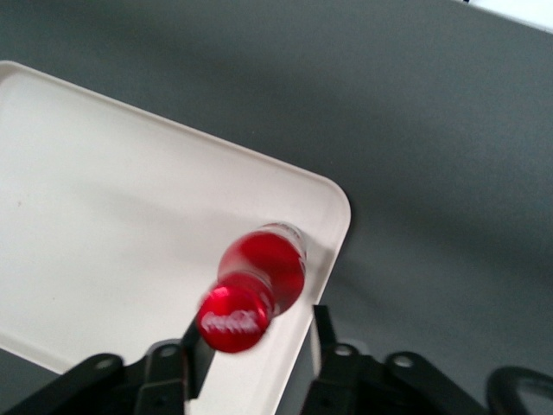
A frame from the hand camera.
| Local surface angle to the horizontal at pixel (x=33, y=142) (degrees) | 1 |
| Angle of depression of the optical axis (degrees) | 85 |
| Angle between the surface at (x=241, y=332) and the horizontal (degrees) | 0 |
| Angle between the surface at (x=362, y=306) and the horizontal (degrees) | 0 |
